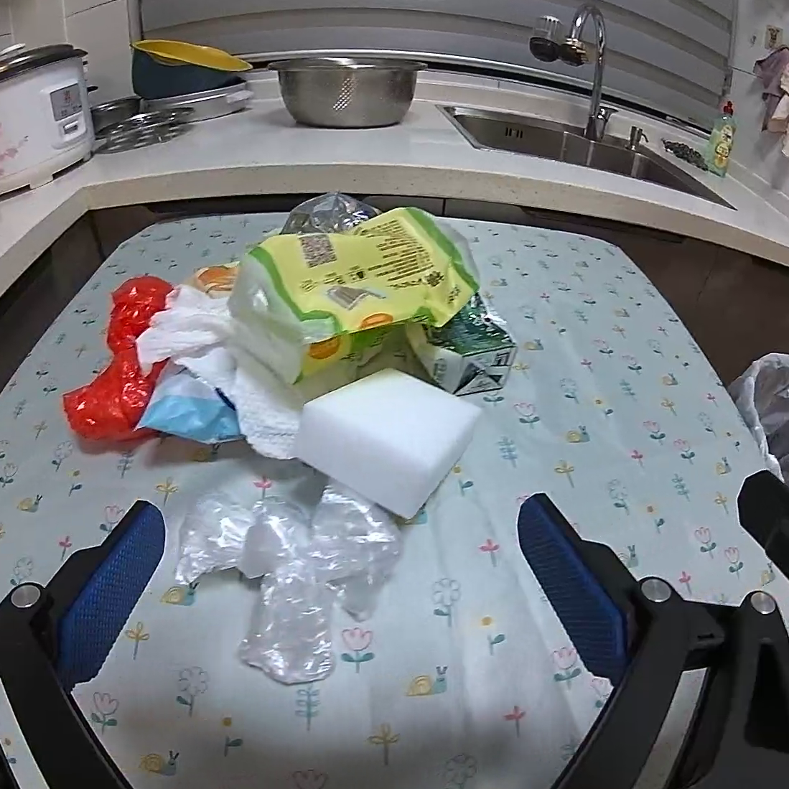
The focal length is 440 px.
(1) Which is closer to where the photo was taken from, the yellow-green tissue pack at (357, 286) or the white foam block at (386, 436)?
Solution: The white foam block is the nearer one.
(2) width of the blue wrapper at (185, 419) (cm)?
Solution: My estimate is 3.6 centimeters.
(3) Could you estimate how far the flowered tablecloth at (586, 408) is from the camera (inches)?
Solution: It's 11.5 inches away.
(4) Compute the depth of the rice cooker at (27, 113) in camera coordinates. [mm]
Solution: Looks like 451 millimeters.
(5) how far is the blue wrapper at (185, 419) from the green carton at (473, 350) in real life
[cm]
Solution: Roughly 18.5 centimeters.
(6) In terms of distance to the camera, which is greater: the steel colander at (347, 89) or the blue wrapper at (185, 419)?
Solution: I think the steel colander.
